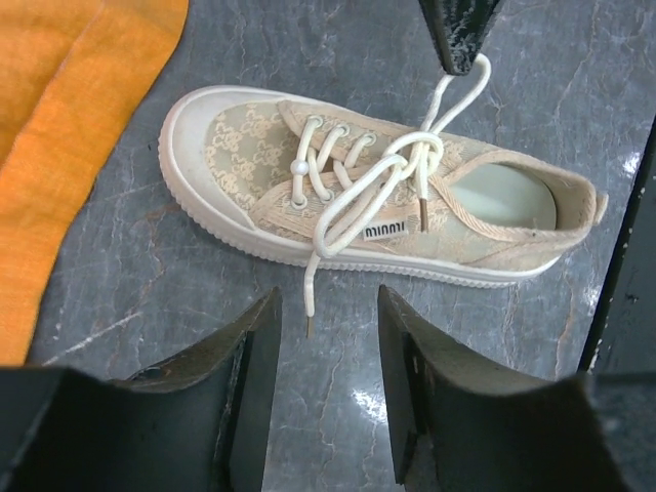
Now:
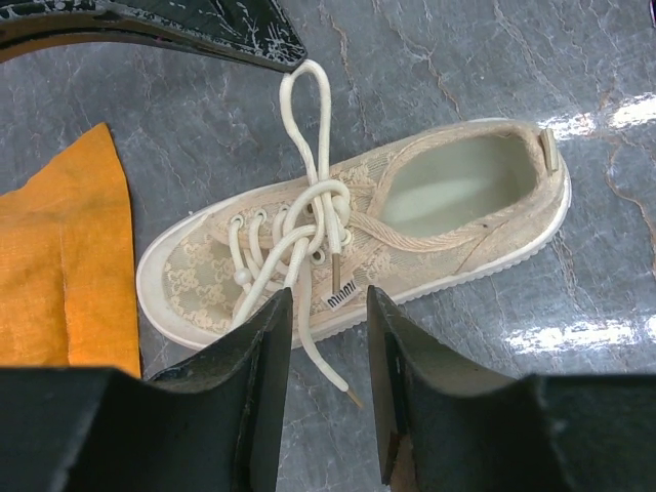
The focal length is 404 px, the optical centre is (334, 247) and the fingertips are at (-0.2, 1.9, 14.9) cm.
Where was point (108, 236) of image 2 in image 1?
[139, 52]
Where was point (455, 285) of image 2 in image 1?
[435, 280]
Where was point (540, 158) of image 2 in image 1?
[593, 211]
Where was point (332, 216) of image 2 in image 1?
[424, 164]
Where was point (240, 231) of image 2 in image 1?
[316, 130]
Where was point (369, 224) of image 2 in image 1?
[443, 188]
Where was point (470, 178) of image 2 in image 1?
[504, 205]
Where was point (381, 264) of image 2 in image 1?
[435, 223]
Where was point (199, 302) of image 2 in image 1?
[231, 167]
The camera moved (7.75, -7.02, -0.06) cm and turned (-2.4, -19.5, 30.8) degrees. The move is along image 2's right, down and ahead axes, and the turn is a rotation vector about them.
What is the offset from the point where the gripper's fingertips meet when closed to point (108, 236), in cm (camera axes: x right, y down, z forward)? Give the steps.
Match in image 1: (139, 52)
Lens distortion: small
With the camera's turn undone = (139, 52) rotated by (2.4, 19.5, -30.8) degrees = (217, 138)
Disparity in x = 217 - 108 = 109 px
Pixels from centre = 217 - 334 = -117 px
Depth = (focal length × move right - pixels from centre × move ahead) / disparity = (404 × 7.75 - (-117) × (-0.06)) / 109 = (3131 - 7.02) / 109 = 3123.98 / 109 = 28.7 cm
Right of the camera ≈ -16.3 cm
Down from the camera ≈ -0.8 cm
Offset = (right, down, depth) - fingertips = (-16.3, -0.8, 28.7) - (-0.2, 1.9, 14.9) = (-16.1, -2.7, 13.8) cm
If I closed now, would that point be between the fingertips? no
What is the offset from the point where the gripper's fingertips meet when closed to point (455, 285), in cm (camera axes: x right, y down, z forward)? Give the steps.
Match in image 1: (435, 280)
Lens distortion: small
With the camera's turn undone = (435, 280) rotated by (2.4, 19.5, -30.8) degrees = (593, 162)
Disparity in x = 593 - 455 = 138 px
Pixels from centre = 593 - 334 = 259 px
Depth = (focal length × move right - pixels from centre × move ahead) / disparity = (404 × 7.75 - 259 × (-0.06)) / 138 = (3131 - (-15.54)) / 138 = 3146.54 / 138 = 22.8 cm
Right of the camera = (x - centre x) × depth / focal length = (455 - 334) × 22.8 / 404 = 6.8 cm
Down from the camera = (y - centre y) × depth / focal length = (285 - 247) × 22.8 / 404 = 2.1 cm
Offset = (right, down, depth) - fingertips = (6.8, 2.1, 22.8) - (-0.2, 1.9, 14.9) = (7.0, 0.2, 7.9) cm
If I closed now, would that point be between the fingertips? no
